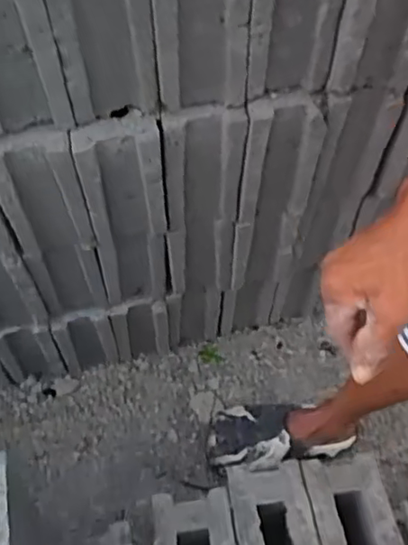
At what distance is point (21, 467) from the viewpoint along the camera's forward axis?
1041 millimetres

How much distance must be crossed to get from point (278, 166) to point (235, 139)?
0.291 ft

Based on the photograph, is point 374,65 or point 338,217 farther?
point 338,217

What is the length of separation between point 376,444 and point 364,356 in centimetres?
69.9

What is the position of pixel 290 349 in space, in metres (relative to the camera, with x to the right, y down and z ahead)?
(0.169, 0.148, 1.173)

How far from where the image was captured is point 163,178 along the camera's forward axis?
0.703m

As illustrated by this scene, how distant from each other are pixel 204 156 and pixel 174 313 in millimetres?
410

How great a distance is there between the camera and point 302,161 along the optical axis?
0.741 metres

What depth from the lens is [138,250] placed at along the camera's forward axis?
82.8 centimetres

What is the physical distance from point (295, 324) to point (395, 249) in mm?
783

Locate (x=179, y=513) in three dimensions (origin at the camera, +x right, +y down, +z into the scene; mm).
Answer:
(-31, 299, 769)

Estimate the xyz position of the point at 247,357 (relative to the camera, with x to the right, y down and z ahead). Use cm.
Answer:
(8.3, 16.2, 115.9)

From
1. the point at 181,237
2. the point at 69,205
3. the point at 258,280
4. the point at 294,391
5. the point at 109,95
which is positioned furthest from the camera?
the point at 294,391

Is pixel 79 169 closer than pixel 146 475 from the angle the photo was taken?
Yes

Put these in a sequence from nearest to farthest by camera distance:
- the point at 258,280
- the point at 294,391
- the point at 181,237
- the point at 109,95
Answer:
the point at 109,95
the point at 181,237
the point at 258,280
the point at 294,391

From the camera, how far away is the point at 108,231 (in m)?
0.769

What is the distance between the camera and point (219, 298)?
102.8cm

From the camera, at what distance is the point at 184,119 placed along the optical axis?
2.133 feet

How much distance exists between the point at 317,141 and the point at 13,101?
35.4cm

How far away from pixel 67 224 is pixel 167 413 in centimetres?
47.9

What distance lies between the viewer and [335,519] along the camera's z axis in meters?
0.776

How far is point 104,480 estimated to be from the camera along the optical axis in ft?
3.406

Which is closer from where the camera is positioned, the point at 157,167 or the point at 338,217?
the point at 157,167
